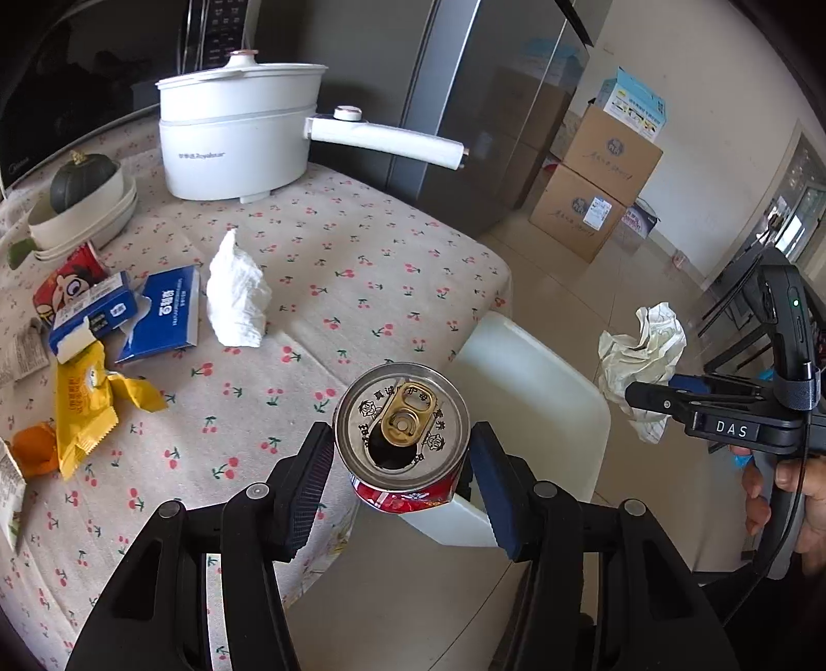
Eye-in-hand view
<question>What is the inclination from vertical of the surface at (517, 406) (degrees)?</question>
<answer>1</answer>
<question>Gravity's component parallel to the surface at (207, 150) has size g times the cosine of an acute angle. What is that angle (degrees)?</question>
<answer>0</answer>
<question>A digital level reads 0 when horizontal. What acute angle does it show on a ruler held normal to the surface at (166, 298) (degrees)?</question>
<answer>89</answer>
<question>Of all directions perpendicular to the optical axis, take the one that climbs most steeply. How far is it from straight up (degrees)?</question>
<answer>47</answer>
